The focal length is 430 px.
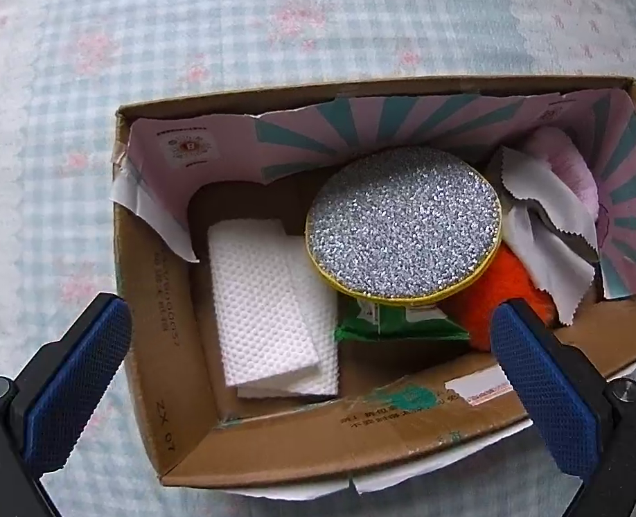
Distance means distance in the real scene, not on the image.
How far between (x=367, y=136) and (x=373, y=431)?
0.525 ft

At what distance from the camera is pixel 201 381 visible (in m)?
0.238

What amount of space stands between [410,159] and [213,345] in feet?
0.540

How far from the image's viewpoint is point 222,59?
287 mm

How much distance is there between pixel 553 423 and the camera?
0.269 feet

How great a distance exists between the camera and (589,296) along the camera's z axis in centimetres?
28.3

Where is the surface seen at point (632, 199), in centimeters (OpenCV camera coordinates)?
(21.8, -2.9, 23.6)

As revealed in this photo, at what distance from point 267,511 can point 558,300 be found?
0.771 ft

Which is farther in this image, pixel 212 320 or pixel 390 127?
pixel 212 320

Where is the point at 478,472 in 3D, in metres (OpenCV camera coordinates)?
(0.114, 0.161, 0.269)

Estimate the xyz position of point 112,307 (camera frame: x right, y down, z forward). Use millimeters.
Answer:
(-57, 16, 111)

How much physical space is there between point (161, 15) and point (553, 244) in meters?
0.339

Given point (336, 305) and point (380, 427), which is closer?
point (380, 427)

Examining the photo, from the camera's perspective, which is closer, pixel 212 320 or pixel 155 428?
pixel 155 428

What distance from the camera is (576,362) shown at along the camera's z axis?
8.4 cm

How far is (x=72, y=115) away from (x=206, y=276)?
0.540ft

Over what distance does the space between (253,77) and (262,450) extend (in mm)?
246

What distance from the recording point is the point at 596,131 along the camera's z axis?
256 millimetres

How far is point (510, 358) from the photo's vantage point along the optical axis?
10.7 cm

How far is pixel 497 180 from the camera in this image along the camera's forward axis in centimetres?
25.5

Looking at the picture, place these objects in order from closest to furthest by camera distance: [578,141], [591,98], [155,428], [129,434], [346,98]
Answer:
[155,428] < [346,98] < [591,98] < [129,434] < [578,141]

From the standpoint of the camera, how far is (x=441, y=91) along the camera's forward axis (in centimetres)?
20.0

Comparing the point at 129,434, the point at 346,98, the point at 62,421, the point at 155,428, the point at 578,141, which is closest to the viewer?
the point at 62,421
